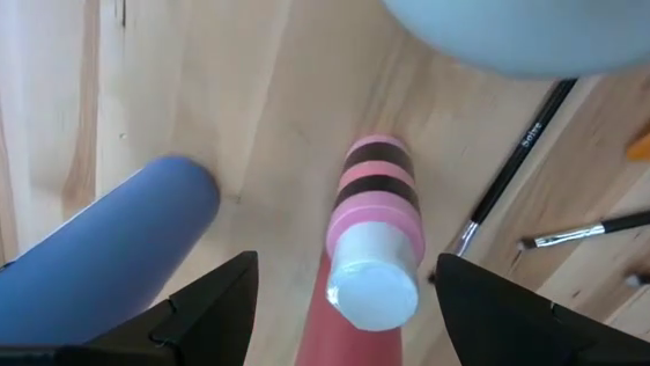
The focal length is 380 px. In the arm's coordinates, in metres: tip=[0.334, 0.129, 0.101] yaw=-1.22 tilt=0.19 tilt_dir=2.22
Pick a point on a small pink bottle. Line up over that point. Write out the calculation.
Small pink bottle: at (372, 232)
Going straight down, the gripper lands at: (349, 277)
Gap right in the image ≈ 0.006 m
Gap up in the image ≈ 0.011 m
Image right, in the arm's axes = (cos(yaw), sin(yaw)) = (cos(-1.22), sin(-1.22)) = (0.344, -0.939)
Image up, in the arm's axes = (-sin(yaw), cos(yaw)) = (0.939, 0.344)
Move = gap right × image right + gap up × image up = 0.006 × (0.344, -0.939) + 0.011 × (0.939, 0.344) = (0.012, -0.002) m
Goal = tip + move = (0.334, 0.129) + (0.012, -0.002) = (0.346, 0.127) m
Length of the move = √(0.012² + (-0.002)²) = 0.012 m
Lined up before the move (within 0.02 m)? 0.012 < 0.02, so yes
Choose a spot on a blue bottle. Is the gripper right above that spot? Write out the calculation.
Blue bottle: at (91, 255)
Going straight down, the gripper lands at: (349, 277)
Gap right in the image ≈ -0.094 m
Gap up in the image ≈ -0.007 m (measured in the arm's xy plane; from this camera angle, the point appears above the landing spot)
Image right, in the arm's axes = (cos(yaw), sin(yaw)) = (cos(-1.22), sin(-1.22)) = (0.344, -0.939)
Image up, in the arm's axes = (-sin(yaw), cos(yaw)) = (0.939, 0.344)
Move = gap right × image right + gap up × image up = -0.094 × (0.344, -0.939) + (-0.007) × (0.939, 0.344) = (-0.039, 0.086) m
Goal = tip + move = (0.334, 0.129) + (-0.039, 0.086) = (0.295, 0.215) m
Length of the move = √((-0.039)² + 0.086²) = 0.094 m
Lined up (within 0.02 m)? 0.094 ≥ 0.02, so no
